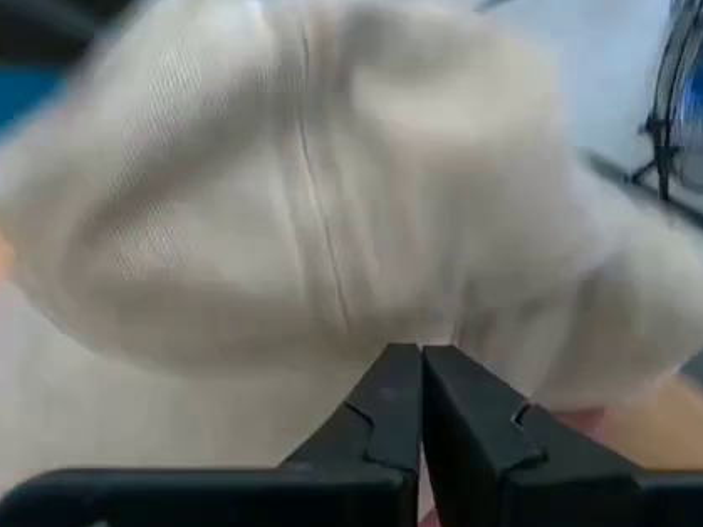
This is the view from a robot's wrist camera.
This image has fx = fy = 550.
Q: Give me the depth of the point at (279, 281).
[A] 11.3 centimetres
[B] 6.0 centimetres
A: A
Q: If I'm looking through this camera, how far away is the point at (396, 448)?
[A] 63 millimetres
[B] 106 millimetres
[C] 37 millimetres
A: A
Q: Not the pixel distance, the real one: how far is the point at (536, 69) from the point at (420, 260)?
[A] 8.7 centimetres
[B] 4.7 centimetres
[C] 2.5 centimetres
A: B
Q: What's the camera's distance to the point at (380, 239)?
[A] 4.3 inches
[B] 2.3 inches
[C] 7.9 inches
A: A
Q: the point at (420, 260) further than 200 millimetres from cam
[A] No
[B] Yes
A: A
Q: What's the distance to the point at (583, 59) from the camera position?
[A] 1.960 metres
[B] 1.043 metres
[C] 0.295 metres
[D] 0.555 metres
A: A
